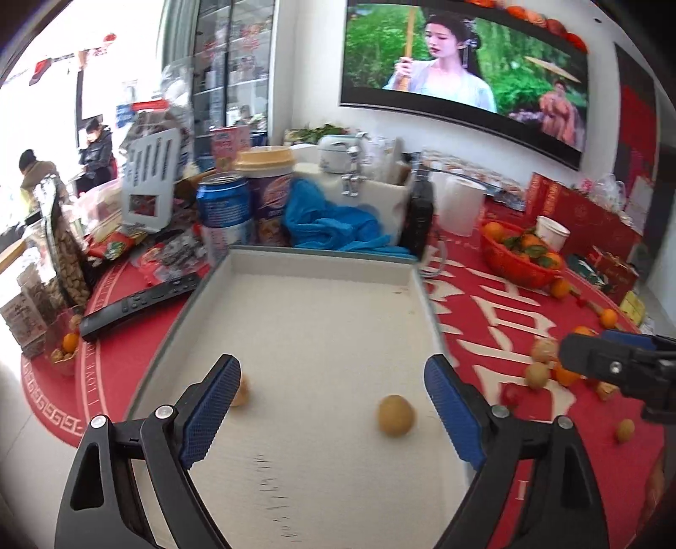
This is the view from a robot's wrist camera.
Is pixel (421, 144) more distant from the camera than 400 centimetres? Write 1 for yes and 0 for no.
0
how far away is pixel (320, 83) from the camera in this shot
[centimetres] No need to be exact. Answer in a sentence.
From the viewpoint of this photo, pixel (320, 83) is 153 centimetres away.
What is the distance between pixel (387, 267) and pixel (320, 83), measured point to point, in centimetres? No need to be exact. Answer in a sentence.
The distance of pixel (387, 267) from pixel (320, 83) is about 200 centimetres.
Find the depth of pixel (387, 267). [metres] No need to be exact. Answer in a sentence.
Looking through the camera, pixel (387, 267) is about 0.26 metres away.
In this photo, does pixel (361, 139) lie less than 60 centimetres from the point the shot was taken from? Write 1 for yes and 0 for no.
1
